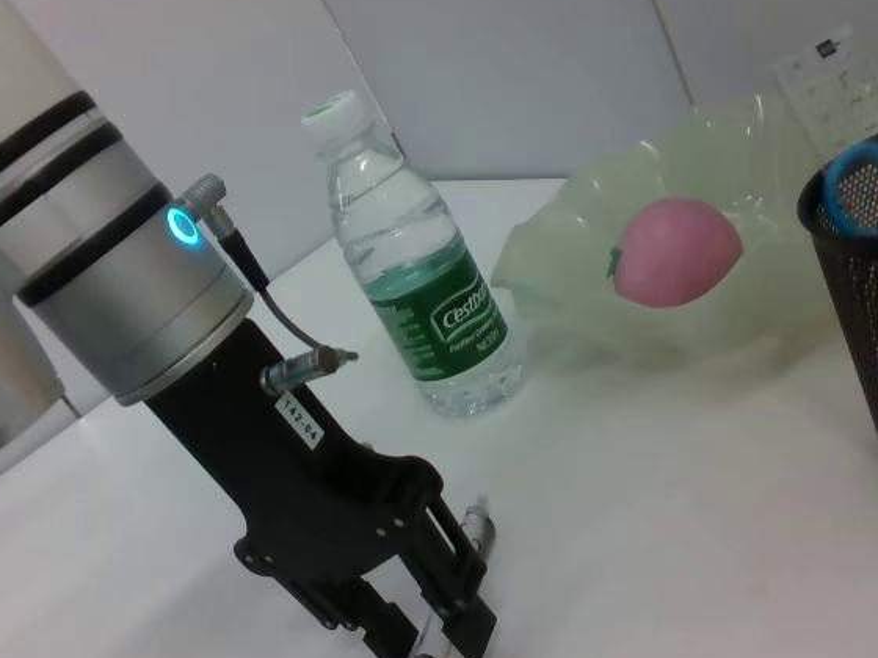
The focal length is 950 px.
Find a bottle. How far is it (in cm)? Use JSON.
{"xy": [417, 281], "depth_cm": 47.8}
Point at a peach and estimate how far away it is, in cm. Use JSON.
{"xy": [676, 253], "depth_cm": 45.2}
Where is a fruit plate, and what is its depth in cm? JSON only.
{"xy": [566, 274], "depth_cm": 53.4}
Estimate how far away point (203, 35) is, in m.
0.847
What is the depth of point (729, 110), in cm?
54.9
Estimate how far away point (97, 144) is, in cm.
27.5
